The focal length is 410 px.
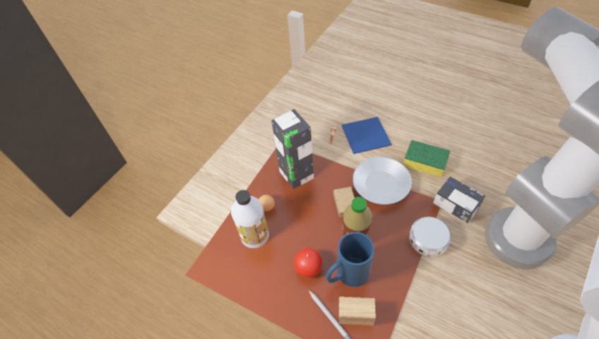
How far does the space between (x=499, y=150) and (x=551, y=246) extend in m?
0.292

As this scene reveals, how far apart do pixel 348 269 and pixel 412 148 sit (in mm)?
394

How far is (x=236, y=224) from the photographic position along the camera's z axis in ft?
2.842

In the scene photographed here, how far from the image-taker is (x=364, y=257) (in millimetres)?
882

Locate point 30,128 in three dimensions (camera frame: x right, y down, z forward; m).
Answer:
(-1.160, -0.175, 1.769)

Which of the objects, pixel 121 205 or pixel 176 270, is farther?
pixel 121 205

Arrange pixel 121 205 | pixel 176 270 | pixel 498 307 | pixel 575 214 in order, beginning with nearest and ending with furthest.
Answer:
pixel 575 214 → pixel 498 307 → pixel 176 270 → pixel 121 205

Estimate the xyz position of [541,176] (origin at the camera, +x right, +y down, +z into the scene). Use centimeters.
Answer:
(43.7, 1.3, 74.2)

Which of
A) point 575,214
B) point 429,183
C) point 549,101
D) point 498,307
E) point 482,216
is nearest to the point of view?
point 575,214

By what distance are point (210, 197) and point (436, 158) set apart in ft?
1.876

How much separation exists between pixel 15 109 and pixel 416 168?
63.55 inches

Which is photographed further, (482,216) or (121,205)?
(121,205)

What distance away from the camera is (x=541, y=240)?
32.55 inches

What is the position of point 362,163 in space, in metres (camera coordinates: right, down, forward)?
(0.159, -0.015, 1.035)

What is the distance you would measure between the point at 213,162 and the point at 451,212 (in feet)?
2.007

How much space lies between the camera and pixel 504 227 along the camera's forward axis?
0.884m

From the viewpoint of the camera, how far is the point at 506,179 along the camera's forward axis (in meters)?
1.010

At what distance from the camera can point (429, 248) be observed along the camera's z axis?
87.4 cm

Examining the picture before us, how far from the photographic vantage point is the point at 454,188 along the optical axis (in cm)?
94.3

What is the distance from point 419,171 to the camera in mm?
1040

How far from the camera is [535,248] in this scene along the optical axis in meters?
0.858

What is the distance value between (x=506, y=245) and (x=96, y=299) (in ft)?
5.737
